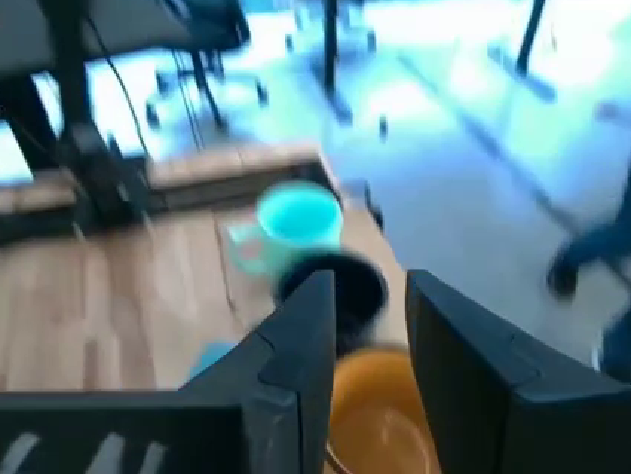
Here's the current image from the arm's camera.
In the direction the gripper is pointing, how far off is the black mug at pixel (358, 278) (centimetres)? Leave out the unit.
31.7
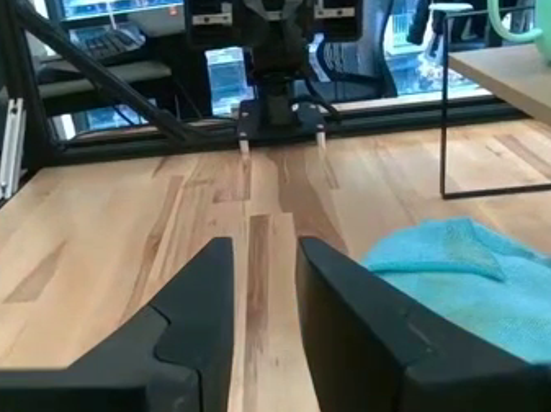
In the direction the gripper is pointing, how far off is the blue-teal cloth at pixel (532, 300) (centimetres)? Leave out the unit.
18.1
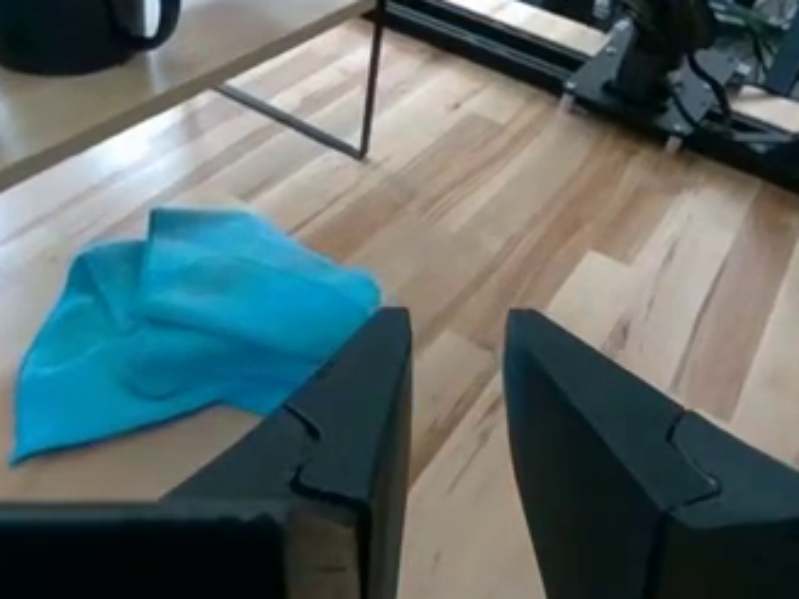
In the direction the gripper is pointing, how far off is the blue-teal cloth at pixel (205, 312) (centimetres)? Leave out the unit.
29.0
